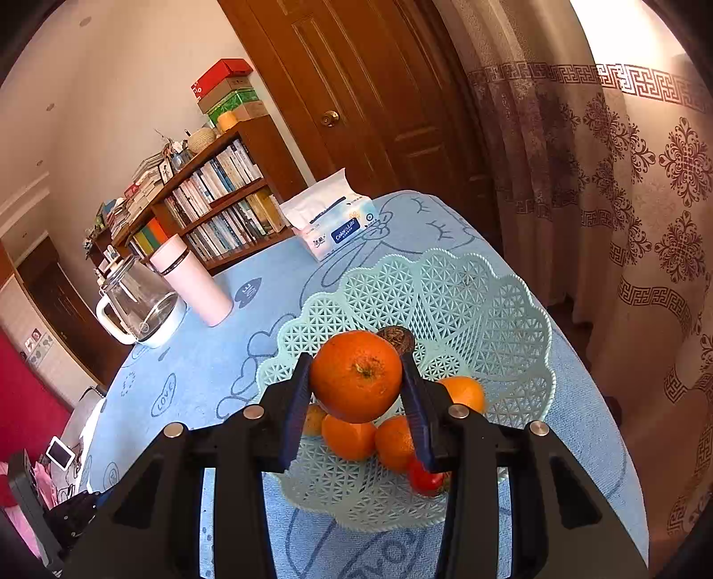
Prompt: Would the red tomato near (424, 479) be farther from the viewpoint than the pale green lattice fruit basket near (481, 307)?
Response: no

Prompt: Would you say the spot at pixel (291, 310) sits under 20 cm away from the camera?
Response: no

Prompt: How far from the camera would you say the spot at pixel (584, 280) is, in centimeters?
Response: Approximately 64.4 cm.

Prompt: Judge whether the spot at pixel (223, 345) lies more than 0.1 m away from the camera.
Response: yes

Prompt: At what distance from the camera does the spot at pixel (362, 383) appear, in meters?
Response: Maybe 0.098 m.

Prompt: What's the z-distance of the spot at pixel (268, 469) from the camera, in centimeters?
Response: The depth is 6.1 cm.

